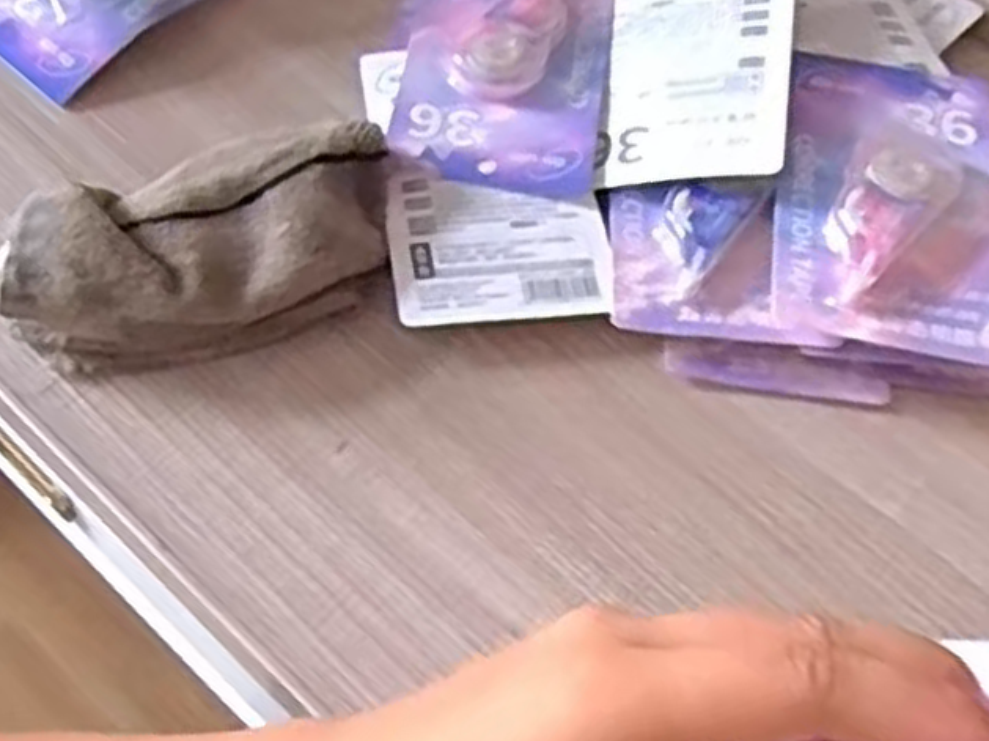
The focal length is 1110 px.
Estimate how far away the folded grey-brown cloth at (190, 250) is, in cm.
46.1
